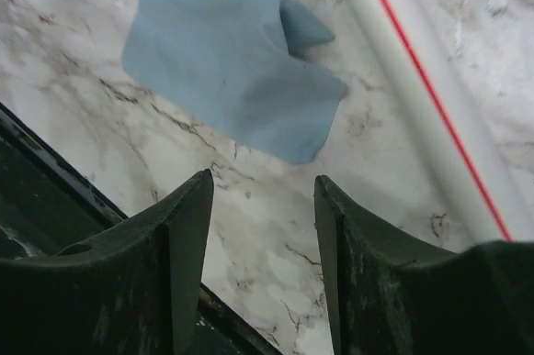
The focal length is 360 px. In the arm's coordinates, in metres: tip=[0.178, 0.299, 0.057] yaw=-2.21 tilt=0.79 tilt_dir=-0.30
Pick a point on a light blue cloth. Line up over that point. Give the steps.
Light blue cloth: at (210, 49)
Where the gripper would land: (292, 162)
Gap right in the picture ≈ -0.045 m
Gap up in the picture ≈ 0.060 m
Picture right, in the arm's axes = (cos(yaw), sin(yaw)) = (cos(-2.21), sin(-2.21)) = (-0.597, -0.803)
Picture up, in the arm's axes = (-sin(yaw), cos(yaw)) = (0.803, -0.597)
Move = gap right × picture right + gap up × picture up = -0.045 × (-0.597, -0.803) + 0.060 × (0.803, -0.597) = (0.075, 0.000) m
Goal = tip + move = (0.178, 0.299) + (0.075, 0.000) = (0.253, 0.299) m
Length of the move = √(0.075² + 0.000²) = 0.075 m
Already lined up (within 0.02 m)? 0.075 ≥ 0.02, so no
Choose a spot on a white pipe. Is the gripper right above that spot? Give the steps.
White pipe: at (449, 129)
Where the gripper would land: (292, 162)
Gap right in the picture ≈ 0.072 m
Gap up in the picture ≈ 0.022 m
Picture right, in the arm's axes = (cos(yaw), sin(yaw)) = (cos(-2.21), sin(-2.21)) = (-0.597, -0.803)
Picture up, in the arm's axes = (-sin(yaw), cos(yaw)) = (0.803, -0.597)
Move = gap right × picture right + gap up × picture up = 0.072 × (-0.597, -0.803) + 0.022 × (0.803, -0.597) = (-0.025, -0.071) m
Goal = tip + move = (0.178, 0.299) + (-0.025, -0.071) = (0.153, 0.228) m
Length of the move = √((-0.025)² + (-0.071)²) = 0.075 m
Lined up (within 0.02 m)? 0.075 ≥ 0.02, so no
